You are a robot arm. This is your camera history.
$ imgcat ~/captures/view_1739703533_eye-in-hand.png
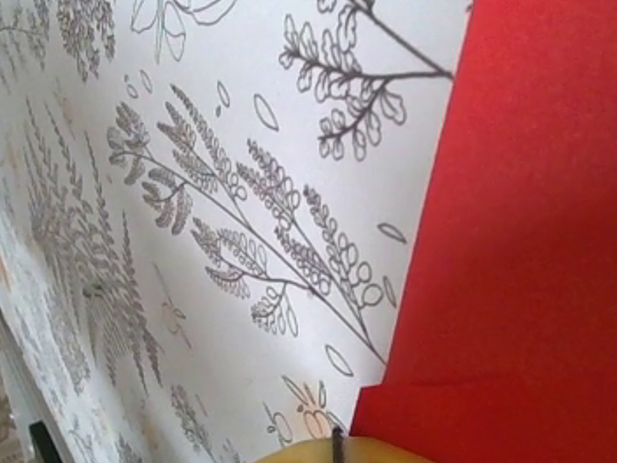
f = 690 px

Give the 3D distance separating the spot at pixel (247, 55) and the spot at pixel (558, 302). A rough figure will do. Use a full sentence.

The real-world distance between the spot at pixel (247, 55) and the spot at pixel (558, 302) is approximately 2in.

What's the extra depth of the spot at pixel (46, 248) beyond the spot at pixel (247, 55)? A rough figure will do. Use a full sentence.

Relative to the spot at pixel (247, 55), the spot at pixel (46, 248) is further back by 8in.

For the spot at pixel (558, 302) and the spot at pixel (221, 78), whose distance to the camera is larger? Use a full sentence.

Seen from the camera, of the spot at pixel (558, 302) and the spot at pixel (221, 78) the further one is the spot at pixel (221, 78).

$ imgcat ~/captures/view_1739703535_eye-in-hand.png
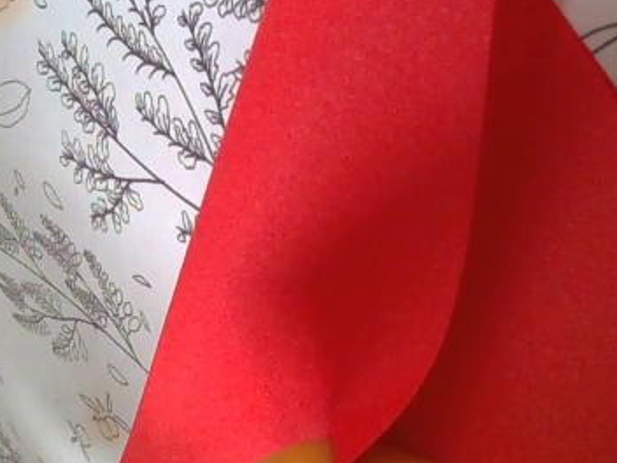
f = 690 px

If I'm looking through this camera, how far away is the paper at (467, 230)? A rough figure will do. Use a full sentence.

Along the camera's viewing axis, the paper at (467, 230) is 3in out.

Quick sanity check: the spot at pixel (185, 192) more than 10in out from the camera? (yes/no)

No.

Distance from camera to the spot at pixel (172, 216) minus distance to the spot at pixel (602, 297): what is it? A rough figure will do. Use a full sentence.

The distance from the camera to the spot at pixel (172, 216) minus the distance to the spot at pixel (602, 297) comes out to 2in.

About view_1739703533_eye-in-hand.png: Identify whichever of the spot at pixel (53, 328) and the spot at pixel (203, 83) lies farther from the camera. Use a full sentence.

From the camera's viewpoint, the farther of the spot at pixel (53, 328) and the spot at pixel (203, 83) is the spot at pixel (53, 328).

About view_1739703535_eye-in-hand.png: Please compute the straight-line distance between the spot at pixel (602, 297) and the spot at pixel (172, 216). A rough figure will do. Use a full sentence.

Taking depth into account, the spot at pixel (602, 297) and the spot at pixel (172, 216) are 3in apart.

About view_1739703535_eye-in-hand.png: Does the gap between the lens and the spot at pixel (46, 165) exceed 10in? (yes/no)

No.

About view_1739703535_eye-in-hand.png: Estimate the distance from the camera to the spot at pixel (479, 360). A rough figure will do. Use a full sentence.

Measured from the camera, the spot at pixel (479, 360) is 3in away.

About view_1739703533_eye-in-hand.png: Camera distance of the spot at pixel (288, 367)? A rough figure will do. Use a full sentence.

In camera coordinates, the spot at pixel (288, 367) has a depth of 5in.

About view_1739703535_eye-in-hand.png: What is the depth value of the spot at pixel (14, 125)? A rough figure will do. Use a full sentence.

The range from the camera to the spot at pixel (14, 125) is 5in.

